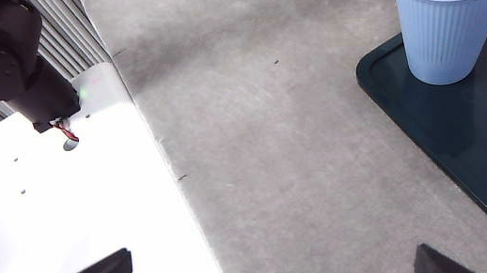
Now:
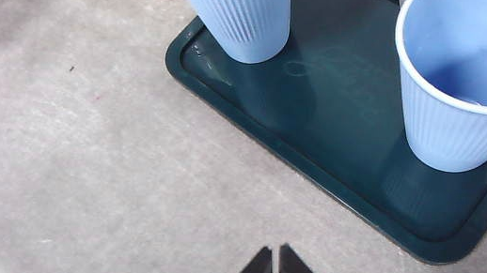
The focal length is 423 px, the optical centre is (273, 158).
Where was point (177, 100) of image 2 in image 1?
[357, 102]
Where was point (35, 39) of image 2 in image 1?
[252, 35]
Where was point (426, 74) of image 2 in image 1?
out of view
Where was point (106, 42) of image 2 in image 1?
[308, 46]
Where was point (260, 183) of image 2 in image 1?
[419, 184]
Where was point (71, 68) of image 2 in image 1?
[276, 62]
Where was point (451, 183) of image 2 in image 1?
out of view
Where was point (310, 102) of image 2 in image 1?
[481, 127]
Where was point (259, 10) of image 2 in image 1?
[461, 38]
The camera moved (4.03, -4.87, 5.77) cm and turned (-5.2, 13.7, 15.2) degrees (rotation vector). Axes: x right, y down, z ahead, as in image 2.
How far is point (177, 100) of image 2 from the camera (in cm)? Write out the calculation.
Match in image 1: (357, 102)
Lens distortion: small
Corrected for the turn = (357, 102) rotated by (5.2, -13.7, -15.2) degrees = (234, 57)
Shift in x = 234 − 177 = 57 px
Pixels from centre = 234 − 273 = -39 px
Depth = (focal length × move right − pixels from centre × move ahead) ÷ shift = (423 × 4.03 − (-39) × 5.77) ÷ 57 = (1704.69 − (-225.03)) ÷ 57 = 1929.72 ÷ 57 = 33.9 cm
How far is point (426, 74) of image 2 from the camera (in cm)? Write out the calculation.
Match in image 1: out of view, so can't triangulate
Depth ≈ 26.2 cm
